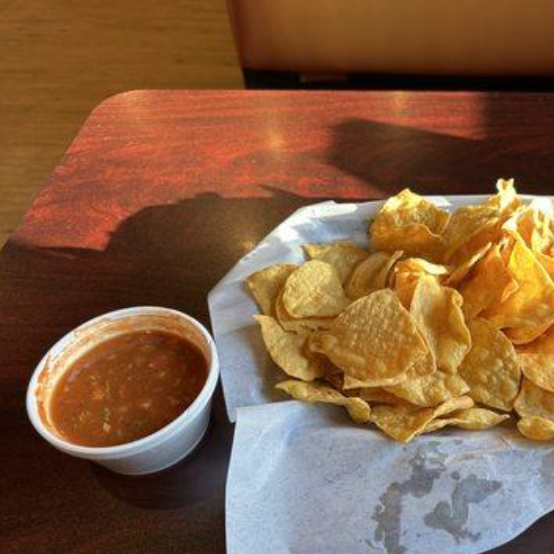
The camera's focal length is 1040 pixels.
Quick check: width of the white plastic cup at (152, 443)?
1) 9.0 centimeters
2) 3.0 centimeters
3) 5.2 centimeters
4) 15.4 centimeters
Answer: 1
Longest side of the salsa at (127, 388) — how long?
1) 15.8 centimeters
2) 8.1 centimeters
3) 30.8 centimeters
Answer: 2
